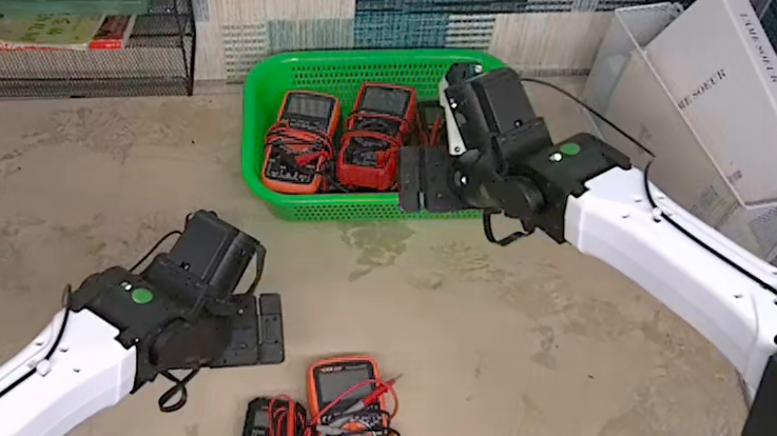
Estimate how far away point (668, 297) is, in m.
0.551
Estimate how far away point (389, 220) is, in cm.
105.9
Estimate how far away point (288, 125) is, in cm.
108.1
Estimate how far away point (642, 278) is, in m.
0.570
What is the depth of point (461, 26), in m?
1.201
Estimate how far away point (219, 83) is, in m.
1.264
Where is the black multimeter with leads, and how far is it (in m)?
(275, 431), 0.854 m
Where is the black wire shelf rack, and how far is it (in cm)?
(118, 22), 106.1 cm
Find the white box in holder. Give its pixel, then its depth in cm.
(718, 72), 95.9 cm
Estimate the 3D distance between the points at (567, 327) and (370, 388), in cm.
27.1
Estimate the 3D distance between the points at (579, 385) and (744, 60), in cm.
42.3
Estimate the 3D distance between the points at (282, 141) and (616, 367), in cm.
49.4
